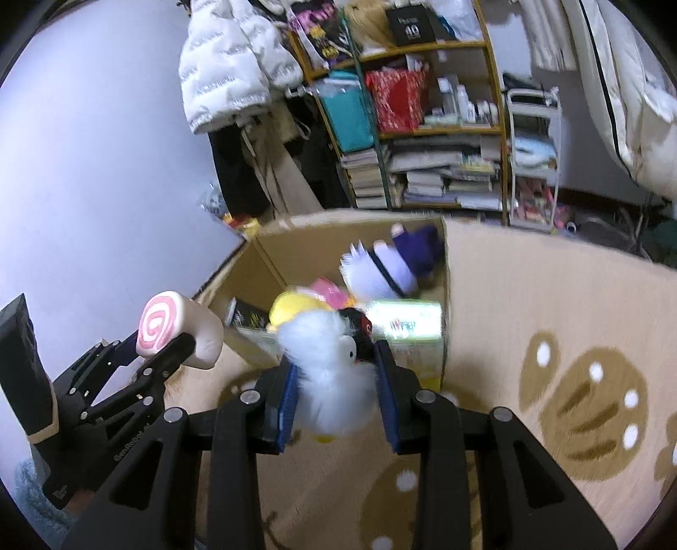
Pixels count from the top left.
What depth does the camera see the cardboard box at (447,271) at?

20.2 cm

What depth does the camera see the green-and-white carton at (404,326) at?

17.3 cm

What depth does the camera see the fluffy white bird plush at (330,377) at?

10.0 cm

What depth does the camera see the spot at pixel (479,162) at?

83.0 cm

